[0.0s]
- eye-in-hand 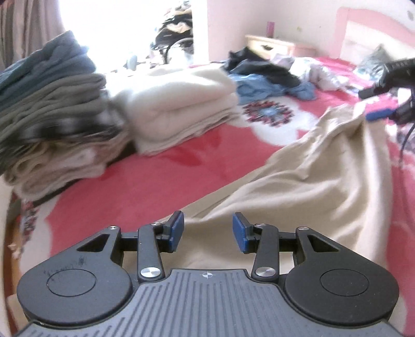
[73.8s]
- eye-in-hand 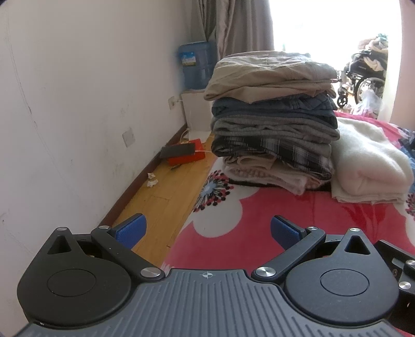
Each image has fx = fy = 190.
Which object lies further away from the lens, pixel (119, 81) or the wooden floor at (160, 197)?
The wooden floor at (160, 197)
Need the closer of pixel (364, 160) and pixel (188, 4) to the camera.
Pixel (364, 160)
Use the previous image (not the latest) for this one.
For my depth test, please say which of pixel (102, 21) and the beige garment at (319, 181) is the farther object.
Pixel (102, 21)
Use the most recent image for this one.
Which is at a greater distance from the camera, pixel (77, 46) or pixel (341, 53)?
Pixel (341, 53)
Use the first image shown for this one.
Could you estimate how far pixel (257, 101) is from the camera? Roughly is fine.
47 cm
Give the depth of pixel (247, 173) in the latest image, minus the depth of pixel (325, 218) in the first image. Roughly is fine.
21 cm
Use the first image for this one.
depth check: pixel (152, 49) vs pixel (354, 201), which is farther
Pixel (152, 49)
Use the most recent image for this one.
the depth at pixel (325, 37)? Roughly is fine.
178 cm
